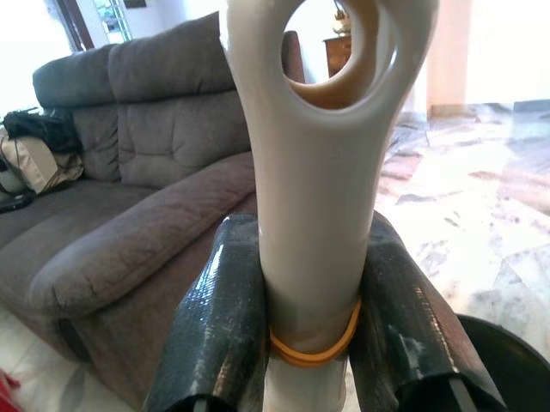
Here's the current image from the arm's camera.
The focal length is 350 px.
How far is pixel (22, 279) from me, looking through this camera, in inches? Maybe 35.1 inches.
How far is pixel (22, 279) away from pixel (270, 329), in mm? approx 1062 millimetres
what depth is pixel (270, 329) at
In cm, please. Looks like 7.0 centimetres.
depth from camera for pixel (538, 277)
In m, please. Pixel (538, 277) sits about 1.108 metres away.
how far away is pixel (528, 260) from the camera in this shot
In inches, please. Estimated at 46.4 inches.
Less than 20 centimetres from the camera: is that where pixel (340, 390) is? yes
